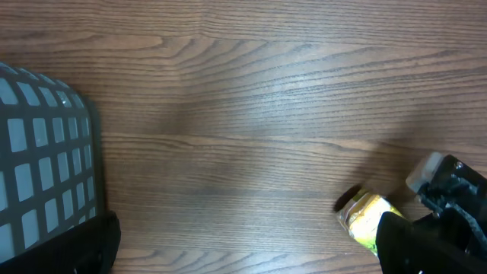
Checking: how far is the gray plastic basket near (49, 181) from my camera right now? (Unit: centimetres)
20.6 cm
